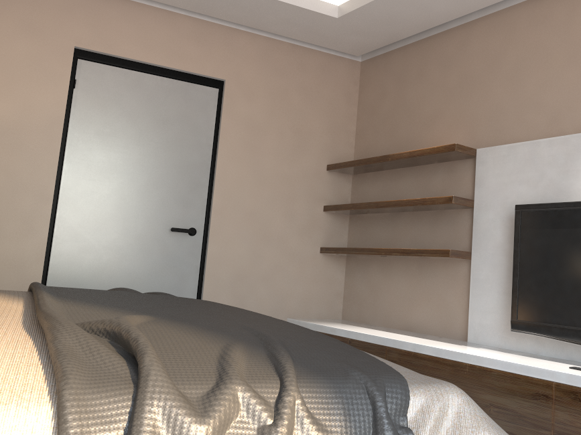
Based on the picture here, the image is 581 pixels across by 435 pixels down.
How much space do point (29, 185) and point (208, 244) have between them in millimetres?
1171

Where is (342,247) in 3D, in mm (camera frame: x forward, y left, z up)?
(4364, -383, -226)

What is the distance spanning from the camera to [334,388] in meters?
0.96

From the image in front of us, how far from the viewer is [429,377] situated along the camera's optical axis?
3.74 ft

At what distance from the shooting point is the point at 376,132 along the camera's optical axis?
4545mm

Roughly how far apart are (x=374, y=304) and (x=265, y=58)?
2028 mm

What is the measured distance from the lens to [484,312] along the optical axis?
3.41 metres

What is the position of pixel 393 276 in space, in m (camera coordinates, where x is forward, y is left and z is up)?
(4.18, -0.74, -0.42)

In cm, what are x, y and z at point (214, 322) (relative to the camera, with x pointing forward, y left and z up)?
(133, 16, -23)

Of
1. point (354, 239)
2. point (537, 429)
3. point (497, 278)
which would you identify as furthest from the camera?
point (354, 239)

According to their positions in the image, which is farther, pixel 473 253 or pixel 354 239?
pixel 354 239

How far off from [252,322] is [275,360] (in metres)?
0.42

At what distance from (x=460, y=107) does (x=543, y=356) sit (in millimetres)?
1690

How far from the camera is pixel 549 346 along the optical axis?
3012mm

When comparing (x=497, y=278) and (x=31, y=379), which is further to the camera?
(x=497, y=278)

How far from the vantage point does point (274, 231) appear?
14.7ft

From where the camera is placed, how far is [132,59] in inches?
164

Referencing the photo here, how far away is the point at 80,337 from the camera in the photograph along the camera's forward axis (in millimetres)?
972

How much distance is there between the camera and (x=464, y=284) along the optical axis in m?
3.62

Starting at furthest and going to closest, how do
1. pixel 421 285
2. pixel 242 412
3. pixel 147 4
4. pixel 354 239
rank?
1. pixel 354 239
2. pixel 147 4
3. pixel 421 285
4. pixel 242 412

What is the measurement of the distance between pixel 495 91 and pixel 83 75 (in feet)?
8.86

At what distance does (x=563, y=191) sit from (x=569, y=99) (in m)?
0.53

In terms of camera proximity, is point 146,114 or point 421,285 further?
point 146,114
